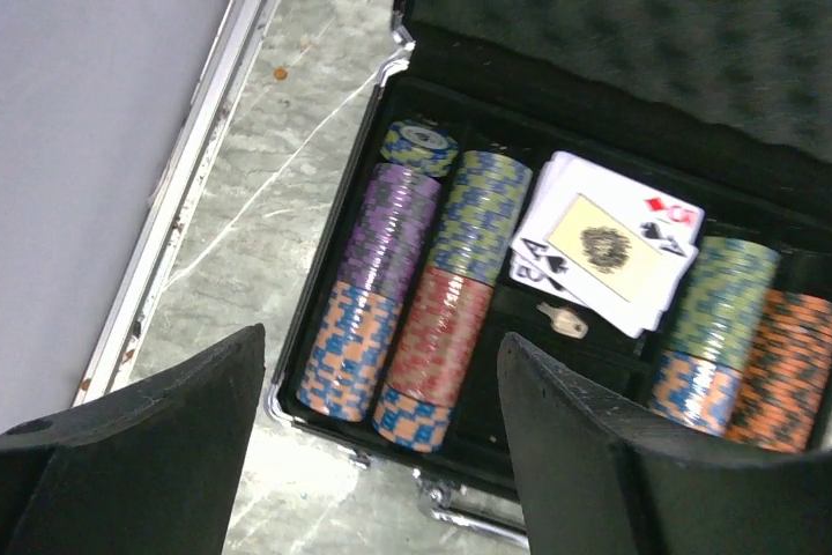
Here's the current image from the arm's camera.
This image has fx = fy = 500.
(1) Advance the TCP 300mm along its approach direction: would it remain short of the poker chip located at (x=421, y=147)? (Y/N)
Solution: N
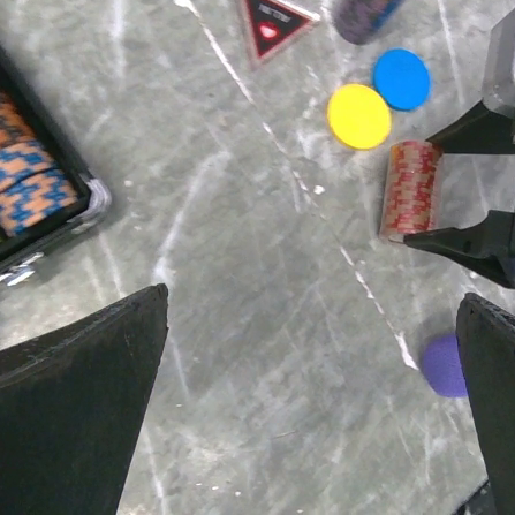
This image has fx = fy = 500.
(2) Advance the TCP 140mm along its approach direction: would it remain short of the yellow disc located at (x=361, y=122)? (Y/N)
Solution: Y
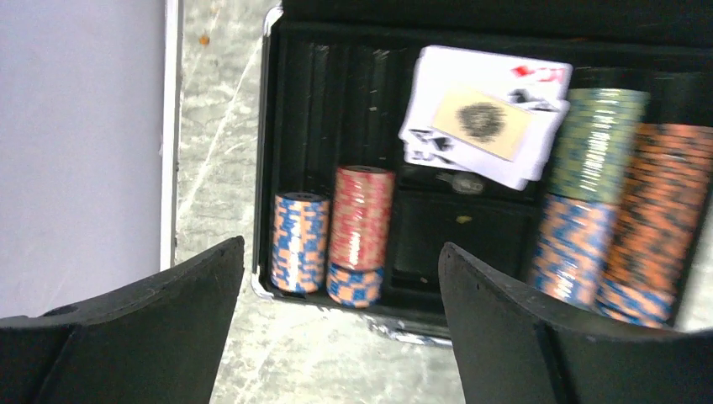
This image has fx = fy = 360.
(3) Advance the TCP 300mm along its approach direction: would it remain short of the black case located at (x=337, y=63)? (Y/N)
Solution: N
